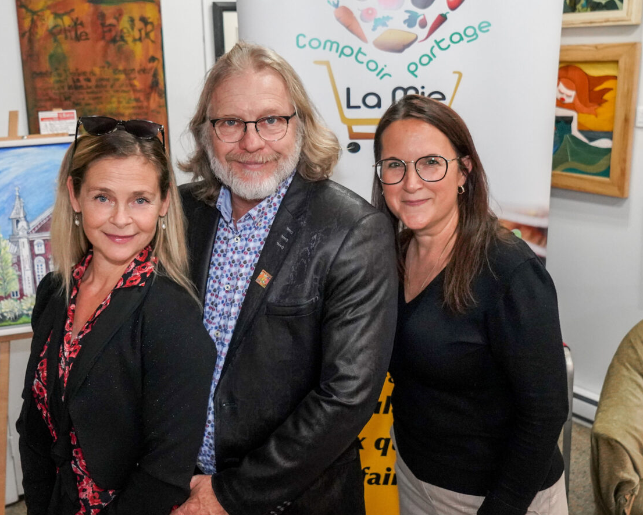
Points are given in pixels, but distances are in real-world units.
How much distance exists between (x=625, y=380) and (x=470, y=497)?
1.45 meters

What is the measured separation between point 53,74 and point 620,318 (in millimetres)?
3049

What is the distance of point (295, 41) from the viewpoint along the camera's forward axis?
2290mm

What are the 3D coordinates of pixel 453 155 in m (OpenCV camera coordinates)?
(0.28, -0.22, 1.59)

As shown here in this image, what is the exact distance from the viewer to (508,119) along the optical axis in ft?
7.76

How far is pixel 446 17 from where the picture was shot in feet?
7.50

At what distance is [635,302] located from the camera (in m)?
3.87

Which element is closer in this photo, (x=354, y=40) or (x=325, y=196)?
(x=325, y=196)

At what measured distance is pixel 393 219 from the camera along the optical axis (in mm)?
1748

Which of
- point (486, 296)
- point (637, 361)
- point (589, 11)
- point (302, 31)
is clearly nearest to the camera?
point (486, 296)

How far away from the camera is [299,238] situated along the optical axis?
5.15ft

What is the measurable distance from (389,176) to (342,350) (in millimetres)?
402

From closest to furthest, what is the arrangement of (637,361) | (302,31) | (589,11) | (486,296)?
(486,296), (302,31), (637,361), (589,11)

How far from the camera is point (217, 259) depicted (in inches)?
65.1

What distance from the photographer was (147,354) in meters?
1.40

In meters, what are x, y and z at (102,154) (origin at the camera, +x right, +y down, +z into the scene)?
(-0.44, -0.20, 1.47)

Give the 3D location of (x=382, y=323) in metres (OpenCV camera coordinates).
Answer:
(0.12, 0.14, 1.51)

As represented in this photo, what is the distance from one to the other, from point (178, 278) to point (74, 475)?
0.46 meters

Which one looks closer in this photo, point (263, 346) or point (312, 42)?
point (263, 346)

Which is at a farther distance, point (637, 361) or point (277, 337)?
point (637, 361)

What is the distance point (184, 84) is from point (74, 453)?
2.27 m

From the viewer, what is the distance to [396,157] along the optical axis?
1596 millimetres

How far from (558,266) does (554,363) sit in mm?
2942
